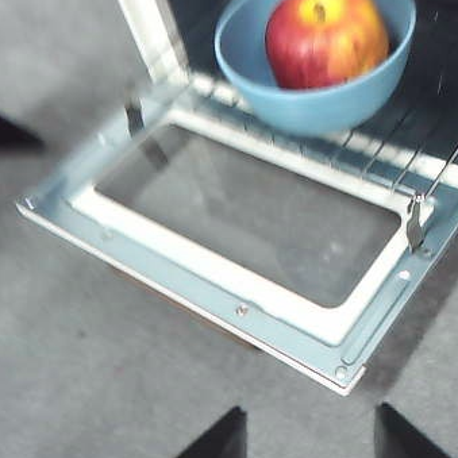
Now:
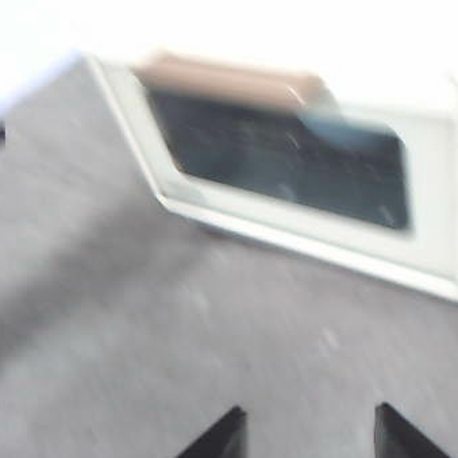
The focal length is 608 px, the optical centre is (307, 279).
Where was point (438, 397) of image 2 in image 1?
[444, 315]
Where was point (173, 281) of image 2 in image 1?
[168, 175]
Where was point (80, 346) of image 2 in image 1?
[69, 239]
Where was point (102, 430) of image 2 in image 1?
[93, 328]
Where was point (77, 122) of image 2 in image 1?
out of view
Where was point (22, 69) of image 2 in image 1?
out of view
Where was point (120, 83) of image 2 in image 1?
out of view
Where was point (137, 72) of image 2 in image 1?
out of view
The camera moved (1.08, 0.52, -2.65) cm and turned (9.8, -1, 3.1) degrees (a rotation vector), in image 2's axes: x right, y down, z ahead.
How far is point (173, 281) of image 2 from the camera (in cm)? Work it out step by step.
In image 1: (168, 175)
Lens distortion: small
Corrected for the turn = (168, 175) rotated by (-9.8, 1, -3.1) degrees = (178, 287)
Disparity in y = 287 − 281 = 6 px, too small to triangulate
Estimated depth ≈ 53.7 cm
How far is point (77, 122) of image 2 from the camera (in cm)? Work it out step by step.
In image 1: out of view, so can't triangulate
Estimated depth ≈ 76.3 cm
